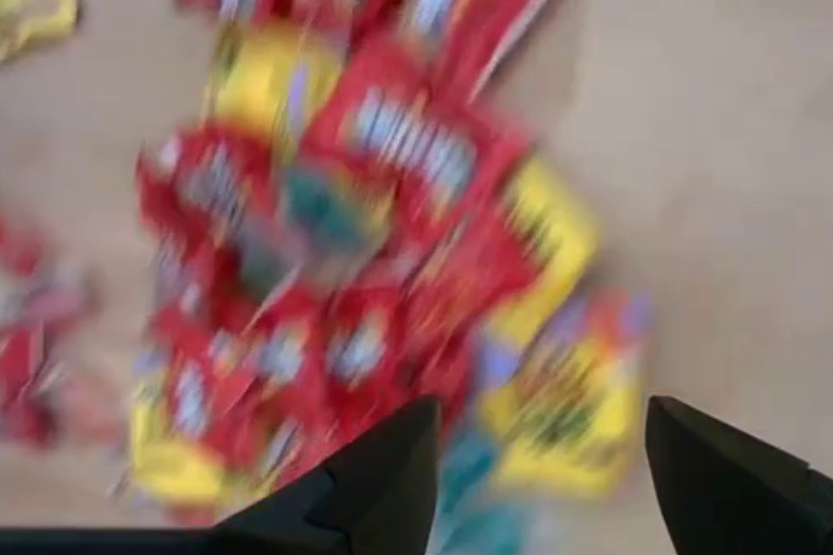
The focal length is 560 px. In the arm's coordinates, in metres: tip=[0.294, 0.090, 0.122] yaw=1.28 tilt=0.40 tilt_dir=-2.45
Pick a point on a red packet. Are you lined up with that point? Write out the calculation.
Red packet: pixel (427, 139)
Where the gripper would land: (621, 324)
Offset right in the picture ≈ -0.080 m
Offset up in the picture ≈ 0.073 m
Picture right, in the arm's axes = (cos(yaw), sin(yaw)) = (cos(1.28), sin(1.28)) = (0.287, 0.958)
Picture up, in the arm's axes = (-sin(yaw), cos(yaw)) = (-0.958, 0.287)
Move = offset right * picture right + offset up * picture up = -0.080 * (0.287, 0.958) + 0.073 * (-0.958, 0.287) = (-0.093, -0.056) m
New position = tip + move = (0.294, 0.090) + (-0.093, -0.056) = (0.201, 0.034) m
Length of the move = sqrt((-0.093)^2 + (-0.056)^2) = 0.109 m
Lined up (within 0.02 m)? 0.109 >= 0.02, so no
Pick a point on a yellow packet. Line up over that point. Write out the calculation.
Yellow packet: pixel (277, 68)
Where the gripper would land: (621, 324)
Offset right in the picture ≈ -0.159 m
Offset up in the picture ≈ 0.110 m
Picture right, in the arm's axes = (cos(yaw), sin(yaw)) = (cos(1.28), sin(1.28)) = (0.287, 0.958)
Picture up, in the arm's axes = (-sin(yaw), cos(yaw)) = (-0.958, 0.287)
Move = offset right * picture right + offset up * picture up = -0.159 * (0.287, 0.958) + 0.110 * (-0.958, 0.287) = (-0.151, -0.121) m
New position = tip + move = (0.294, 0.090) + (-0.151, -0.121) = (0.143, -0.031) m
Length of the move = sqrt((-0.151)^2 + (-0.121)^2) = 0.193 m
Lined up already (within 0.02 m)? 0.193 >= 0.02, so no
